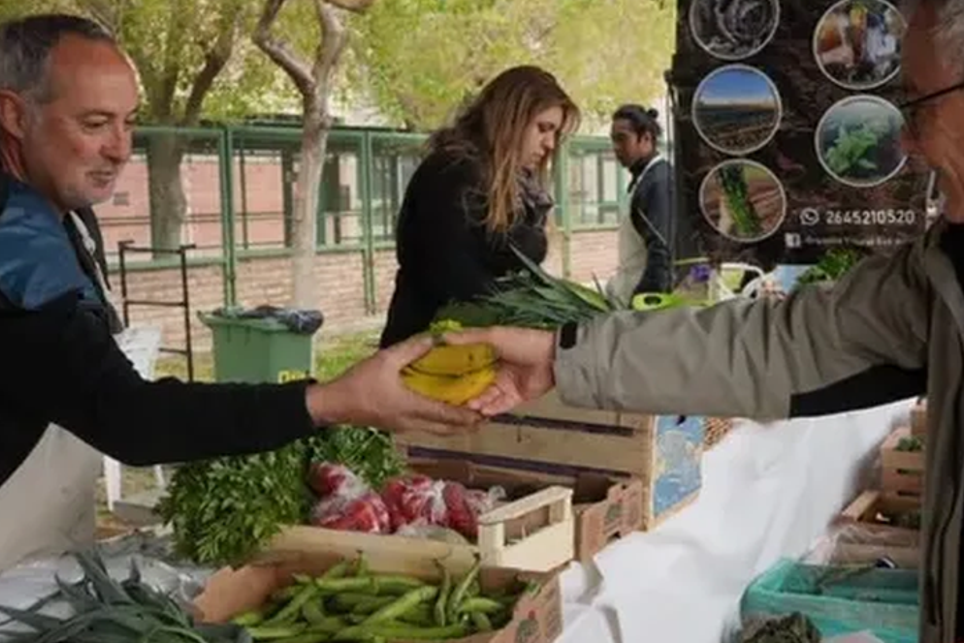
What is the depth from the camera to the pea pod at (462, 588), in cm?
235.9
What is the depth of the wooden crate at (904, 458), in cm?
541.8
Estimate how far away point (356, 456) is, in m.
2.88
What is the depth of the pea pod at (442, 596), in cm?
233.0
